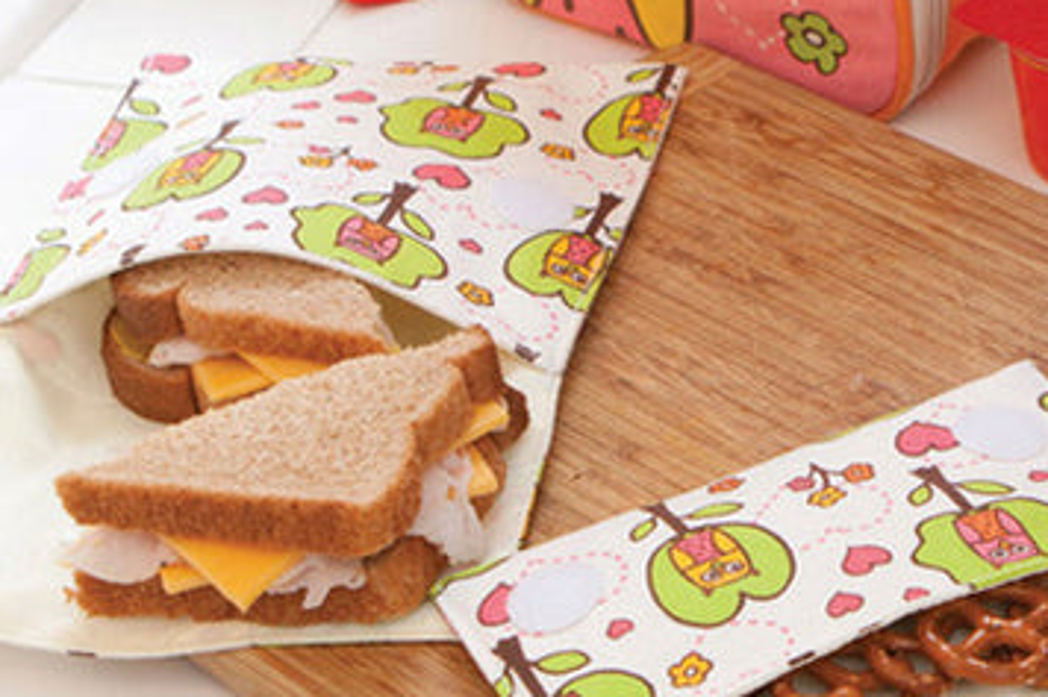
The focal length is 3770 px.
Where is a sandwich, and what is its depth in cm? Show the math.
Location: (298, 492)
Edges: (75, 569), (516, 422)
Size in pixels = √((516 − 75)² + (569 − 422)²) = 465 px
Real size ≈ 13.7 cm
Distance = focal length × real size ÷ size in pixels = 3770 × 13.7 ÷ 465 = 111.1 cm
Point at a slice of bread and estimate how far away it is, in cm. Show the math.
Location: (295, 460)
Edges: (75, 519), (469, 410)
Size in pixels = √((469 − 75)² + (519 − 410)²) = 409 px
Real size ≈ 12.1 cm
Distance = focal length × real size ÷ size in pixels = 3770 × 12.1 ÷ 409 = 111.5 cm
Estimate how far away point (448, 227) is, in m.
1.25
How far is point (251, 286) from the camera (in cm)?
120.5
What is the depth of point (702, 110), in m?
1.34
